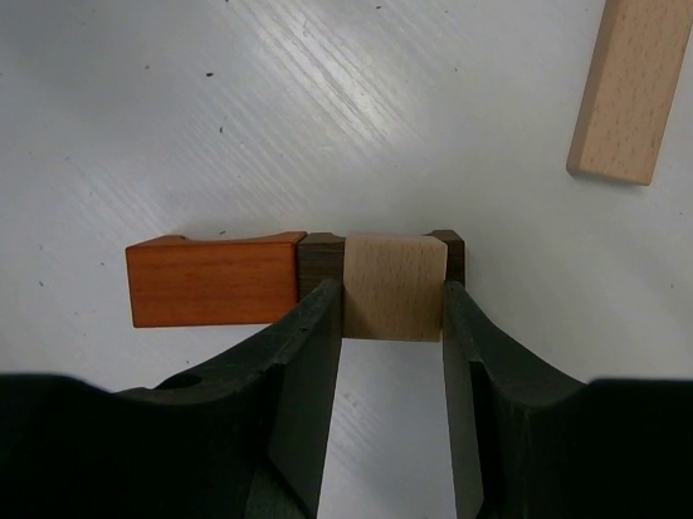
Prompt: Seen from the camera, does reaching the orange-red block at (x=211, y=283) from its left put the hand between the pale tan cube at (x=394, y=283) and the orange-red block at (x=211, y=283)?
Response: no

Prompt: Suppose the planner mirrors the frame horizontally. Which side, right or left, holds the orange-red block at (x=211, y=283)?
Response: right

